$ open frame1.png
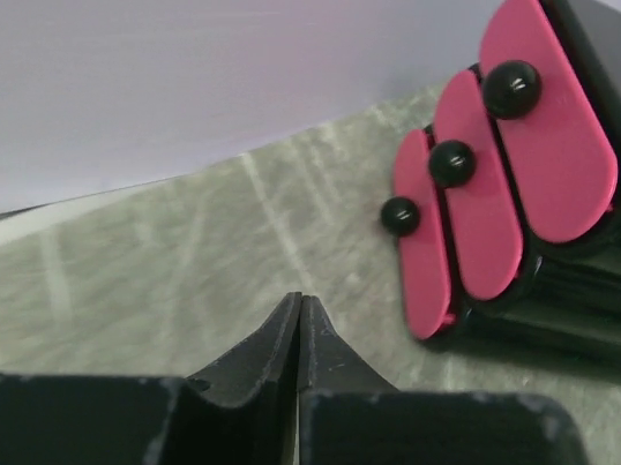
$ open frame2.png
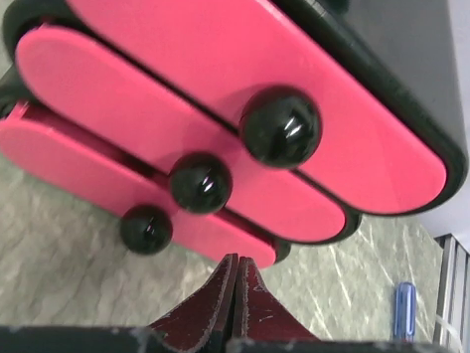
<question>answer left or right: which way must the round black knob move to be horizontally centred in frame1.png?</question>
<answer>Left</answer>
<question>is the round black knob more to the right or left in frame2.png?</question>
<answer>Left</answer>
